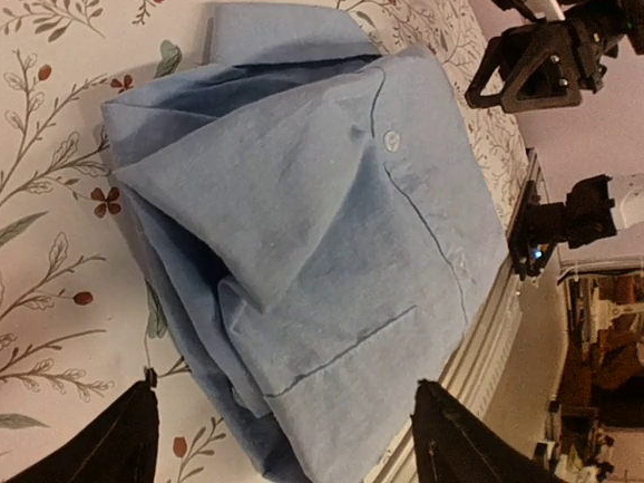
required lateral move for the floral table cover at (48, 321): Left.
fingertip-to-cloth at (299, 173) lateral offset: 0.5 cm right.
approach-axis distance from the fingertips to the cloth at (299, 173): 6.9 cm.
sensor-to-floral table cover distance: 12.8 cm.
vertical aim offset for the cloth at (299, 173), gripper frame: 4.0 cm up.
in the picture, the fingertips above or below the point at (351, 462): Above.
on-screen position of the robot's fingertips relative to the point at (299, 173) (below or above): Below.
